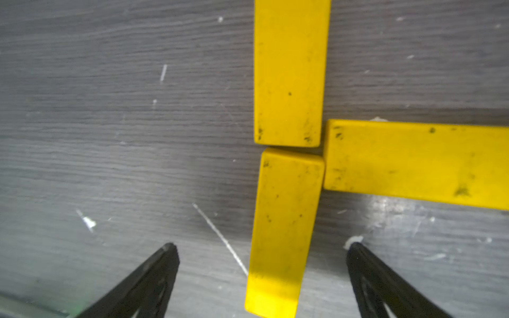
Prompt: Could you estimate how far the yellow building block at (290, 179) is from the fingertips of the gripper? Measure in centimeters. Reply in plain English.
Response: The yellow building block at (290, 179) is located 4 cm from the end effector's fingertips.

